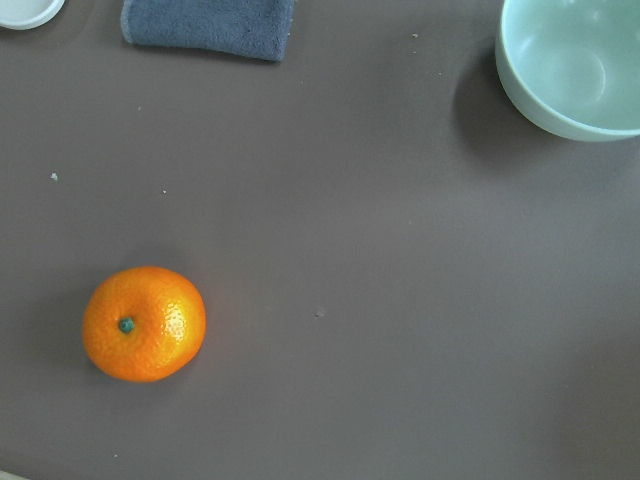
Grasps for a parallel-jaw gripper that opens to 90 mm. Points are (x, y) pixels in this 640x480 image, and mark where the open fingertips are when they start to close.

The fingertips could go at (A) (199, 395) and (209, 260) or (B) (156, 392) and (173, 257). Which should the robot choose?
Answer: B

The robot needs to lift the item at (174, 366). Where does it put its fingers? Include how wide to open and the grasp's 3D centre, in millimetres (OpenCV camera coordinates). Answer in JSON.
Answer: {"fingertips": [[151, 395], [152, 252]], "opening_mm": 90, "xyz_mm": [-108, 54, 296]}

